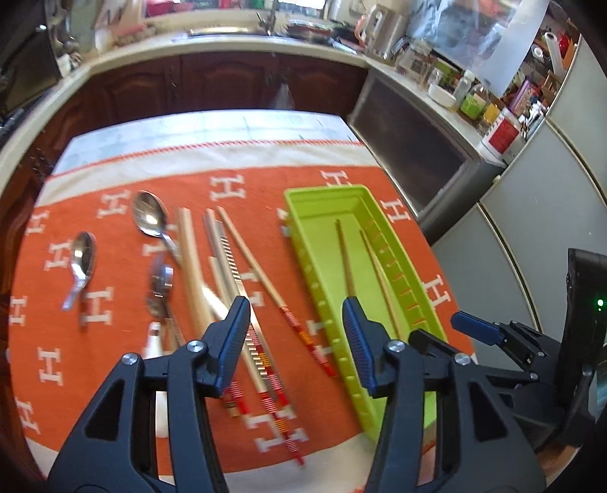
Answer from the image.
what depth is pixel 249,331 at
~21.2 cm.

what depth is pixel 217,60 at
~60.0 cm.

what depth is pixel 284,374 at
~19.8 cm.

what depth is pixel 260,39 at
~59.8 cm.

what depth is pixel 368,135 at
~87.9 cm.

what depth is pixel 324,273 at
~26.7 cm.

